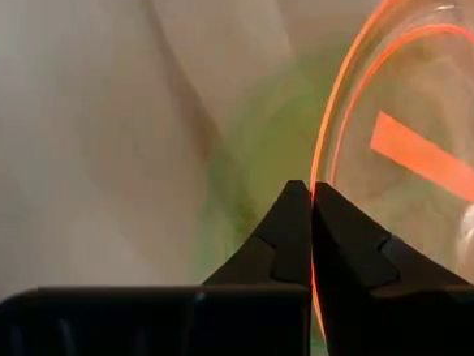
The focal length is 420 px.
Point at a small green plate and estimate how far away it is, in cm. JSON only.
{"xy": [250, 188], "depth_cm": 17.8}
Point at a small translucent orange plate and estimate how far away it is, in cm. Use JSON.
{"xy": [448, 136], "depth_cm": 21.7}
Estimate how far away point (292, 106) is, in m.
0.185
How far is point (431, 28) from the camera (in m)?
0.213
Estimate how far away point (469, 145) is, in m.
0.224
